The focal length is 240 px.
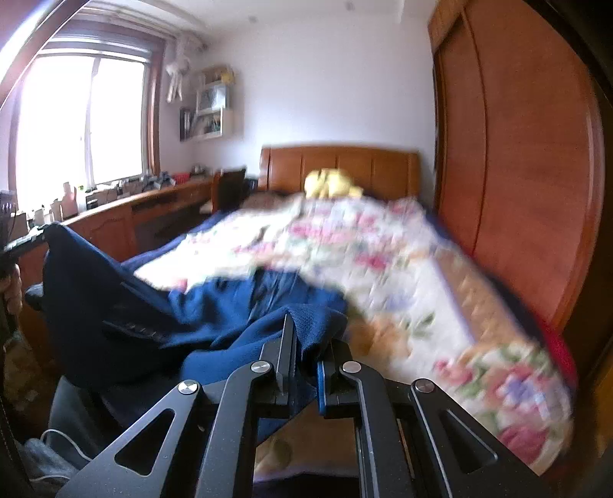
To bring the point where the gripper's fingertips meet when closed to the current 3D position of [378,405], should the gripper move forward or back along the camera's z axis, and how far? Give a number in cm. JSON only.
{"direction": "back", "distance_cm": 6.9}

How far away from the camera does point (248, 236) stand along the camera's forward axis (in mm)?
1218

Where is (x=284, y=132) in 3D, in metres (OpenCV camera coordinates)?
(-0.174, -1.218, 1.992)

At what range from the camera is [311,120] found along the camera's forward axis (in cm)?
189.3

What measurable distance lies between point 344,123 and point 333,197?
2.460ft

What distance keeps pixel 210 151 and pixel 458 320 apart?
2585 mm

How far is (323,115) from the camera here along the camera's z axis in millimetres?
1849

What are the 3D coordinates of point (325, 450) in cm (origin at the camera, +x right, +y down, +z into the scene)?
(3.5, 29.8, 29.1)

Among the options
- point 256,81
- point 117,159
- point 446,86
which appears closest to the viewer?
point 446,86

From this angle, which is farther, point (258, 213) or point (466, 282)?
point (258, 213)

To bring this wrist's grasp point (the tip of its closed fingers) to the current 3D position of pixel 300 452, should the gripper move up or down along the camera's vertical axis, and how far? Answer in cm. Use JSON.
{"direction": "down", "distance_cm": 26.6}

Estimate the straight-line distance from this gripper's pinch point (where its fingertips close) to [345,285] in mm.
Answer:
656

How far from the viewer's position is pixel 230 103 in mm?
1931

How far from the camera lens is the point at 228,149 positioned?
217.4 cm

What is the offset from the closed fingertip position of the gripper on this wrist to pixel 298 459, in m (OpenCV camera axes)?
(-0.009, 0.273, 0.150)

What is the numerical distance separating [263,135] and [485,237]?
204.1cm

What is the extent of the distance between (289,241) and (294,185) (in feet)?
3.54

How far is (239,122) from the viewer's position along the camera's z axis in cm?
202.4

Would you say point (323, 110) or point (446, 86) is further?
point (323, 110)

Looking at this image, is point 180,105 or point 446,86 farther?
point 180,105

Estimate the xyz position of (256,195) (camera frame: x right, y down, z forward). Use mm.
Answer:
(-388, -561, 1911)

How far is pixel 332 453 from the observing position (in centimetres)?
28.4

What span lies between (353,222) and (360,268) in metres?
0.59

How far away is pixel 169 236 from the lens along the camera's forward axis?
1.60 metres

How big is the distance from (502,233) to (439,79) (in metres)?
1.31

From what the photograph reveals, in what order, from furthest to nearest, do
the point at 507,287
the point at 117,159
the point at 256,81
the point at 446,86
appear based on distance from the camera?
the point at 256,81, the point at 117,159, the point at 446,86, the point at 507,287

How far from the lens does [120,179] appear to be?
149.4cm
